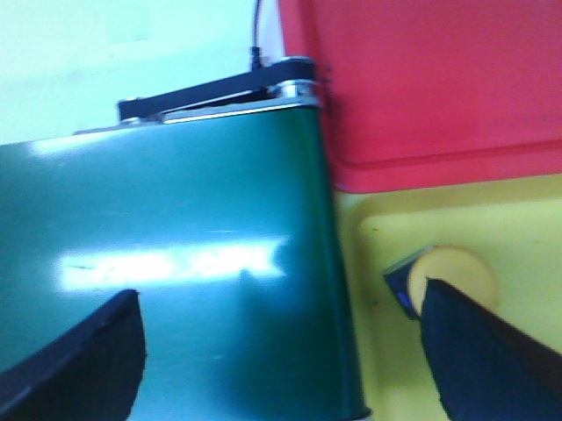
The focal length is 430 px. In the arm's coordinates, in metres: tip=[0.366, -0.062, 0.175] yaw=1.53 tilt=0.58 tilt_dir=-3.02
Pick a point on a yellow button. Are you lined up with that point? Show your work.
Yellow button: pixel (449, 272)
Spot straight below the gripper: (304, 307)
Error right in the image ≈ 0.064 m
Error up in the image ≈ 0.014 m
Image right, in the arm's axes = (cos(yaw), sin(yaw)) = (cos(1.53), sin(1.53)) = (0.041, 0.999)
Image up, in the arm's axes = (-sin(yaw), cos(yaw)) = (-0.999, 0.041)
Move = error right · image right + error up · image up = 0.064 · (0.041, 0.999) + 0.014 · (-0.999, 0.041) = (-0.011, 0.065) m
New position = tip + move = (0.366, -0.062) + (-0.011, 0.065) = (0.355, 0.003) m
Distance to move = √((-0.011)² + 0.065²) = 0.066 m
Lined up (within 0.02 m)? 0.066 ≥ 0.02, so no
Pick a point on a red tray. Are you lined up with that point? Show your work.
Red tray: pixel (421, 78)
Spot straight below the gripper: (304, 307)
Error right in the image ≈ 0.077 m
Error up in the image ≈ 0.140 m
Image right, in the arm's axes = (cos(yaw), sin(yaw)) = (cos(1.53), sin(1.53)) = (0.041, 0.999)
Image up, in the arm's axes = (-sin(yaw), cos(yaw)) = (-0.999, 0.041)
Move = error right · image right + error up · image up = 0.077 · (0.041, 0.999) + 0.140 · (-0.999, 0.041) = (-0.137, 0.083) m
New position = tip + move = (0.366, -0.062) + (-0.137, 0.083) = (0.229, 0.021) m
Distance to move = √((-0.137)² + 0.083²) = 0.160 m
Lined up (within 0.02 m)? 0.160 ≥ 0.02, so no
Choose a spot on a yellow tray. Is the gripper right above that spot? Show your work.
Yellow tray: pixel (439, 216)
Spot straight below the gripper: (304, 307)
Error right in the image ≈ 0.081 m
Error up in the image ≈ 0.050 m
Image right, in the arm's axes = (cos(yaw), sin(yaw)) = (cos(1.53), sin(1.53)) = (0.041, 0.999)
Image up, in the arm's axes = (-sin(yaw), cos(yaw)) = (-0.999, 0.041)
Move = error right · image right + error up · image up = 0.081 · (0.041, 0.999) + 0.050 · (-0.999, 0.041) = (-0.047, 0.083) m
New position = tip + move = (0.366, -0.062) + (-0.047, 0.083) = (0.319, 0.021) m
Distance to move = √((-0.047)² + 0.083²) = 0.095 m
Lined up (within 0.02 m)? 0.095 ≥ 0.02, so no
